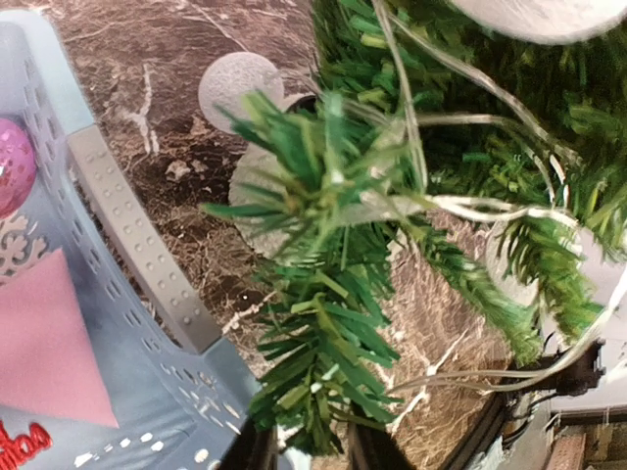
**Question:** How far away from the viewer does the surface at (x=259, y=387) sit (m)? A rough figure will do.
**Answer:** 0.10 m

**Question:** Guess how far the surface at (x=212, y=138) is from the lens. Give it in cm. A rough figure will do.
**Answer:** 21 cm

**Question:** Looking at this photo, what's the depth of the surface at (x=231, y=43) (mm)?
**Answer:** 244 mm

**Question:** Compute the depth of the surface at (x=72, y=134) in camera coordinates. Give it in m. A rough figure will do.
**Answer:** 0.08 m

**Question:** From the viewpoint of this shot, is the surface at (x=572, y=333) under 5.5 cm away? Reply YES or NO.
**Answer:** NO

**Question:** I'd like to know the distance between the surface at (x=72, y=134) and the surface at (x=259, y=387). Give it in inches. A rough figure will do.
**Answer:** 4 in

